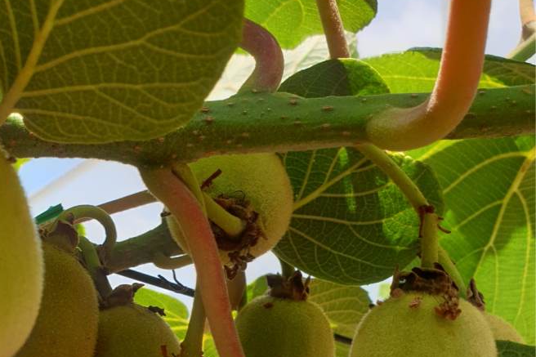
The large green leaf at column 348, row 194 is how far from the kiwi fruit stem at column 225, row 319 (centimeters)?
10 cm
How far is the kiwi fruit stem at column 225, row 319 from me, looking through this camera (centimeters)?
34 cm
